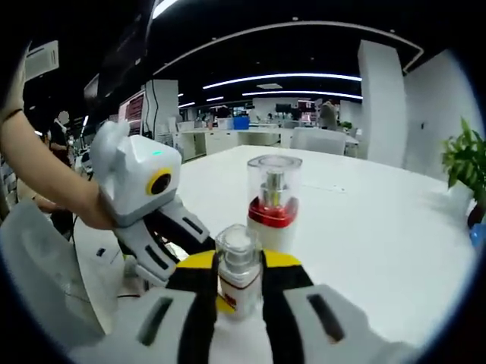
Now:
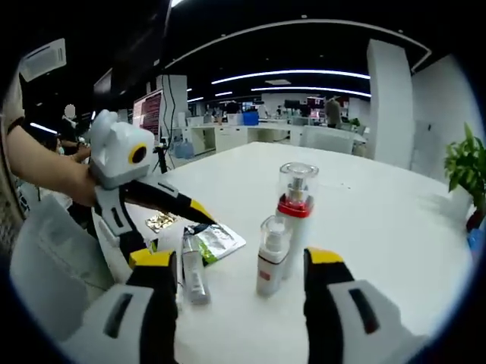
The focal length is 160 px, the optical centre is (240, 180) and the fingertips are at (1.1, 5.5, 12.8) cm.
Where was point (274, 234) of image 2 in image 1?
[234, 252]
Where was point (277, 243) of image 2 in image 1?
[241, 262]
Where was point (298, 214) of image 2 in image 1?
[276, 224]
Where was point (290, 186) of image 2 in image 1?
[264, 186]
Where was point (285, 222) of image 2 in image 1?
[256, 235]
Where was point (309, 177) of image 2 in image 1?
[289, 172]
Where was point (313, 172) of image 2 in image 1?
[293, 165]
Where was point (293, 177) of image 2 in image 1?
[267, 173]
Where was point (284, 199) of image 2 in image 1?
[257, 204]
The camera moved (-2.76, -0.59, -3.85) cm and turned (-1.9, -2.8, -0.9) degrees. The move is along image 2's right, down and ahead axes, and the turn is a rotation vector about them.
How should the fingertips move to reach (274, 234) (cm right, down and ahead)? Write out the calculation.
Match in image 1: (234, 252)
Lens distortion: too large to triangulate
Depth: about 14.0 cm
Right of the camera: about 3.1 cm
Down from the camera: about 5.0 cm
Offset = (right, down, depth) - fingertips = (3.1, 5.0, 14.0) - (1.1, 5.5, 12.8) = (2.0, -0.5, 1.2) cm
Between the fingers? maybe
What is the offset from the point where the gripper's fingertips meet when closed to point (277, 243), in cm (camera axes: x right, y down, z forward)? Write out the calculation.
Match in image 1: (241, 262)
Lens distortion: too large to triangulate
Depth: about 14.1 cm
Right of the camera: about 3.5 cm
Down from the camera: about 6.0 cm
Offset = (right, down, depth) - fingertips = (3.5, 6.0, 14.1) - (1.1, 5.5, 12.8) = (2.4, 0.5, 1.3) cm
Between the fingers? maybe
